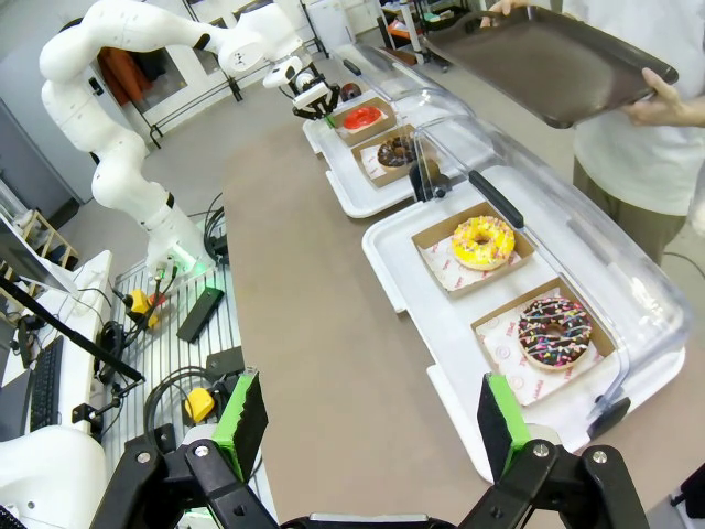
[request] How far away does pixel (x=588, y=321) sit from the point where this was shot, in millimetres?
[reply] About 426 mm from the camera.
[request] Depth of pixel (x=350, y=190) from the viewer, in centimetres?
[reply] It's about 77.3 cm away.
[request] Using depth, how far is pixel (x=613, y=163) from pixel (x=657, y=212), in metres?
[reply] Looks like 0.123 m.
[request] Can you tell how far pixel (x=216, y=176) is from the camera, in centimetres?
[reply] Depth: 265.9 cm.
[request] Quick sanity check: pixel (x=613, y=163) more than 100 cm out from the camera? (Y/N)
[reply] N
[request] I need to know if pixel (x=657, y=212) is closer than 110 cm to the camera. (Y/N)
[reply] Y
